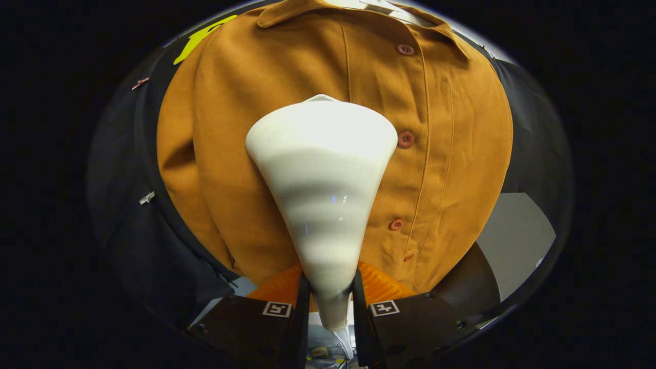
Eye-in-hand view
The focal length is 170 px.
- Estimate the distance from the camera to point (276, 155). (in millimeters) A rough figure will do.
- Approx. 95 mm.
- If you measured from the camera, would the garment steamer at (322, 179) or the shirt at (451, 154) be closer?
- The garment steamer.
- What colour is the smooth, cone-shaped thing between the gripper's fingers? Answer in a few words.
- White
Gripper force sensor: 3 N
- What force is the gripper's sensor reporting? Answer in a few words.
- 3 N
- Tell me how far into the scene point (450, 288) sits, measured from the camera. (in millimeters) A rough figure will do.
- Approx. 213 mm.
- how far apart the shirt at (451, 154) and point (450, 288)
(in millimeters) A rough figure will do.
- Approx. 304 mm.
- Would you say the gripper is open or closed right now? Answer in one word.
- Closed
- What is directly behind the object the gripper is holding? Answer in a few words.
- A buttoned garment
